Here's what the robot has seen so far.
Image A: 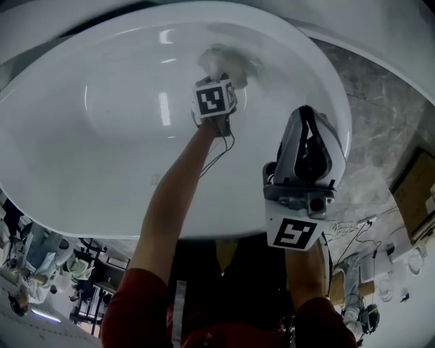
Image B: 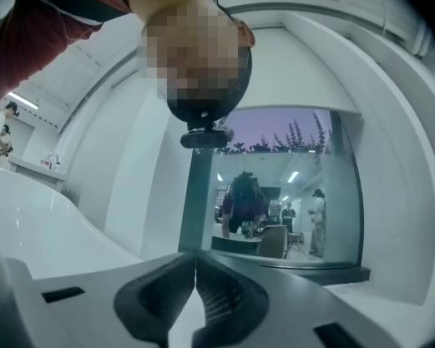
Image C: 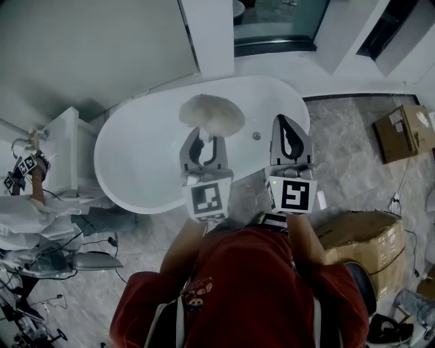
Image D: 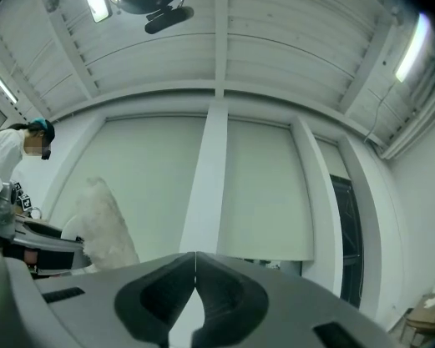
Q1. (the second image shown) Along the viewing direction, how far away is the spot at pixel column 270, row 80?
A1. 54.6 cm

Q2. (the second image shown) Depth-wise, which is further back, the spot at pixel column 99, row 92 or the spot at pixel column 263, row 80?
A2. the spot at pixel column 99, row 92

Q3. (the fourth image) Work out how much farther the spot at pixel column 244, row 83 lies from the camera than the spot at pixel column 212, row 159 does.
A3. 34.3 cm

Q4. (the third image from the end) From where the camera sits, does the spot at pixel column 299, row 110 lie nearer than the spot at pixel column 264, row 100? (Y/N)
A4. N

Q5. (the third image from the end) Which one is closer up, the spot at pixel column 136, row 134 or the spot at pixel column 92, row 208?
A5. the spot at pixel column 136, row 134

